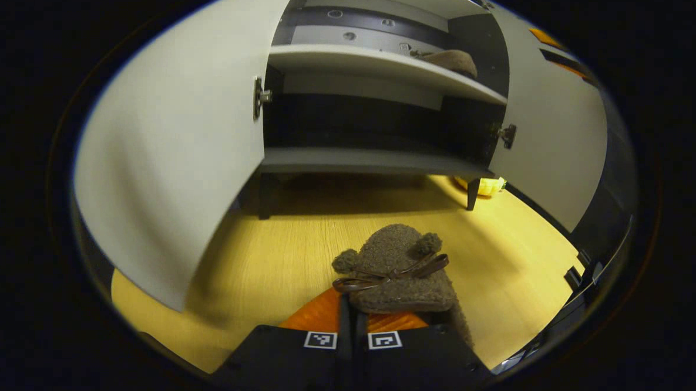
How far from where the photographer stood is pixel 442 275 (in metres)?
0.11

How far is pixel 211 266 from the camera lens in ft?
0.65

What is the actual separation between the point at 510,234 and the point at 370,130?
0.48 metres

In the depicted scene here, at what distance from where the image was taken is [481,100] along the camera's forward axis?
0.32 metres

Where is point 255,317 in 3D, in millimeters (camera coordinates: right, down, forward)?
(-106, 156, 150)

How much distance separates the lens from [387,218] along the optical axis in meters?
0.35

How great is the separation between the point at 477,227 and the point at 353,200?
11.08 inches

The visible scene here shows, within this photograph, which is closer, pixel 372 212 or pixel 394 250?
pixel 394 250

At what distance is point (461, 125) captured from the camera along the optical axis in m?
0.41

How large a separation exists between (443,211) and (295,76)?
53.2 cm

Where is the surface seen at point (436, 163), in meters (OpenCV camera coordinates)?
(0.157, -0.065, 0.304)

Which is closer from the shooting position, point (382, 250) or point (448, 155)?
point (382, 250)

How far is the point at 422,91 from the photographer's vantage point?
0.45m

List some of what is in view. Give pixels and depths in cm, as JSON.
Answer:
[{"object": "open shoe cabinet", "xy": [366, 159], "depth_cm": 28.0}, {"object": "fuzzy brown slipper", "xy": [397, 267], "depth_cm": 11.9}, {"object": "wooden floor", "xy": [283, 258], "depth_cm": 24.0}]

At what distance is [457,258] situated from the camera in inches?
9.98

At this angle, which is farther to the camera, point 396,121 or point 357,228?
point 396,121

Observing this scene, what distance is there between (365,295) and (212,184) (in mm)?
135

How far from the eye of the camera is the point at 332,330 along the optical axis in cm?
7.3
